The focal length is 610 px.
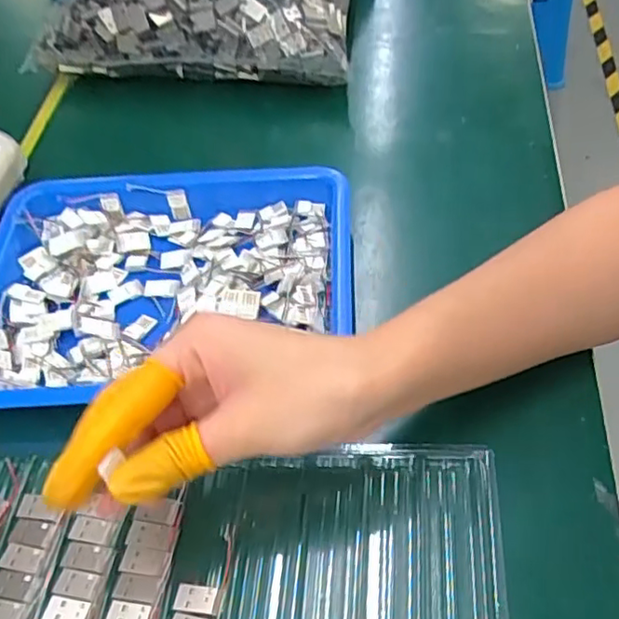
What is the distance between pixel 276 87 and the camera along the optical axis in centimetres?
52.2

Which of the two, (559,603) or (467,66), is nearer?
(559,603)

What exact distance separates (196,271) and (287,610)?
0.21 metres

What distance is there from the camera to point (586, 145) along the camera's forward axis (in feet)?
5.59

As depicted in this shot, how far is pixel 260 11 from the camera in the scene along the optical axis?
1.599 feet

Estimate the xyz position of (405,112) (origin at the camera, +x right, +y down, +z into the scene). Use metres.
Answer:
(0.078, -0.153, 0.501)

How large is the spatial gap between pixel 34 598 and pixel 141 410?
11.5 cm

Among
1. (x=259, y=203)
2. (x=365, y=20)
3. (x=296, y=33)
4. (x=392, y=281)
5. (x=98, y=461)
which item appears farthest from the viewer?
(x=365, y=20)

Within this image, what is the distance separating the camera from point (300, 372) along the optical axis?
0.767ft

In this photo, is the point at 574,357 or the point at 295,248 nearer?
the point at 574,357

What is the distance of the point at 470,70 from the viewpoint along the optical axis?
0.51 m

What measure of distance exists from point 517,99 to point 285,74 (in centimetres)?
18.1

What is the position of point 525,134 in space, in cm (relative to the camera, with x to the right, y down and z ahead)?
(16.2, -12.9, 45.8)

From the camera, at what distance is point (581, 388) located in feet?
1.02

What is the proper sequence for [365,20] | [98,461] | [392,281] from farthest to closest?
[365,20] → [392,281] → [98,461]

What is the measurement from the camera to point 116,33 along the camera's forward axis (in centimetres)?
51.8

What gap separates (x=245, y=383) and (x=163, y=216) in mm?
222

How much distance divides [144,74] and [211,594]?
41.9 centimetres

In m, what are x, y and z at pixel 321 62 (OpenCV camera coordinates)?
(0.013, -0.183, 0.492)

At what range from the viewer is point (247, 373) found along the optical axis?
23.9 cm

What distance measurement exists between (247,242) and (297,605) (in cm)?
22.3

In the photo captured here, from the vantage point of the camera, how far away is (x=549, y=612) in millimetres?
248
